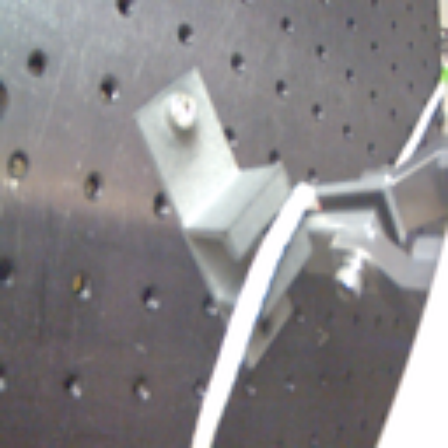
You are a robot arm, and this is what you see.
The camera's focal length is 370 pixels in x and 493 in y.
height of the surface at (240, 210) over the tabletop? 2.6 centimetres.
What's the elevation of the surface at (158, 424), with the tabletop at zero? 0.0 centimetres.
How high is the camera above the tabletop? 11.1 centimetres.
